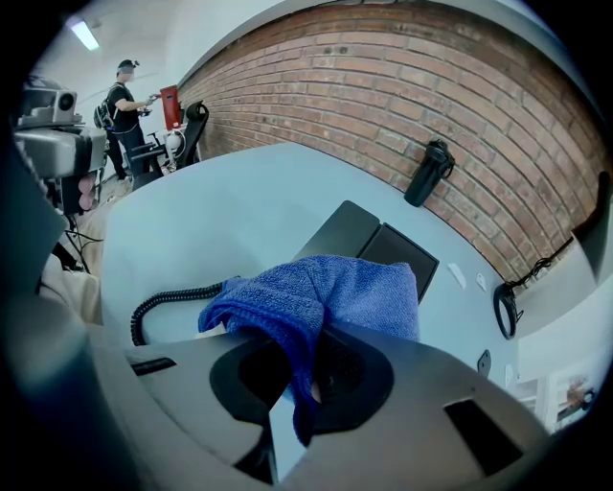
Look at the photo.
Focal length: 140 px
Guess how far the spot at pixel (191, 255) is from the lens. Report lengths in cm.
18.8 centimetres.
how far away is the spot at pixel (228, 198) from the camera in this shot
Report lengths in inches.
11.3 inches.
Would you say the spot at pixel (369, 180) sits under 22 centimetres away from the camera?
Nope.
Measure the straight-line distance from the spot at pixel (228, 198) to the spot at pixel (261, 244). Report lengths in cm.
15.4 centimetres.
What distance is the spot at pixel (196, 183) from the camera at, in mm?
314 millimetres.
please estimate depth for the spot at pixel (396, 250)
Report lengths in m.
0.127 metres.
